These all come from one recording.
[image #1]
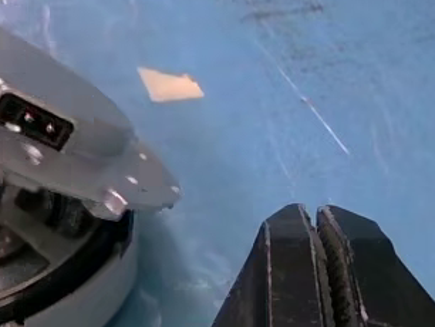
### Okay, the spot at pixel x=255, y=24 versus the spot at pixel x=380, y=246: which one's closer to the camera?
spot at pixel x=380, y=246

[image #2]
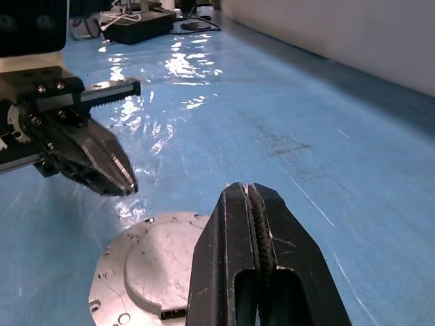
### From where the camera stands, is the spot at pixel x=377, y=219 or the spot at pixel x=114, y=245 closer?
spot at pixel x=114, y=245

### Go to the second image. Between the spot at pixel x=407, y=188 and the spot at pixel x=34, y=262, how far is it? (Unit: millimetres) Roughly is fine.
356

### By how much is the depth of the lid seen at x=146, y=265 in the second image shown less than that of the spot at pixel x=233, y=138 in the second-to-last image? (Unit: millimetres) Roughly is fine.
90

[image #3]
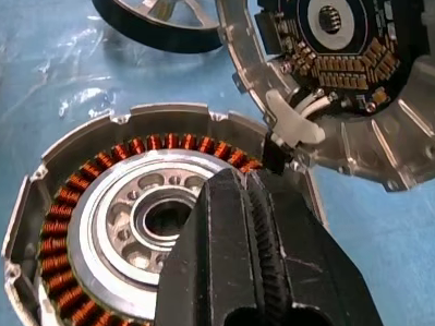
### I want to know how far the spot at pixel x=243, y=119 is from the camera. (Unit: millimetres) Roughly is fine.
154

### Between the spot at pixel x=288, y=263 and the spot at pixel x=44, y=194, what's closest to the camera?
spot at pixel x=288, y=263

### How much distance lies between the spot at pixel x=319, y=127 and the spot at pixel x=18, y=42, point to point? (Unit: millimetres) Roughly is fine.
188

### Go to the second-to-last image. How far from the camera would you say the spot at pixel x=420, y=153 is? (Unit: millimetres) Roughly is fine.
332

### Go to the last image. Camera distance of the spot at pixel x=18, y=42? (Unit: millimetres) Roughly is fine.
236

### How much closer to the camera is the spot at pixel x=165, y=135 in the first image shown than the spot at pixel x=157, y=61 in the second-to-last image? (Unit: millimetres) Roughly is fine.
363

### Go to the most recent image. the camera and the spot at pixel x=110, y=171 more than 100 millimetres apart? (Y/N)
Y

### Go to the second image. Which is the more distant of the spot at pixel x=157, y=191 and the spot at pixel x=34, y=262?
spot at pixel x=157, y=191

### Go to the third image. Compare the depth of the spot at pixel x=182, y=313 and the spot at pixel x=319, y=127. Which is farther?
spot at pixel x=319, y=127

